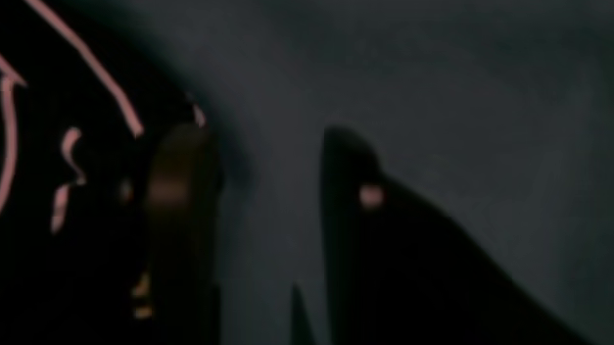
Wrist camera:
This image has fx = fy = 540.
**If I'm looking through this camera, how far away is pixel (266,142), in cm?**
Pixel (266,142) sits about 17.7 cm away.

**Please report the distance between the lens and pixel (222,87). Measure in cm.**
Estimated at 18.0 cm.

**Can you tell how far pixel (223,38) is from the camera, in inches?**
Depth: 7.2 in.

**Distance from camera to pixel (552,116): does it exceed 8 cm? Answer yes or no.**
yes

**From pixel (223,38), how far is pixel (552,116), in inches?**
Approximately 4.3 in.

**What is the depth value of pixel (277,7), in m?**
Somewhere near 0.183 m.

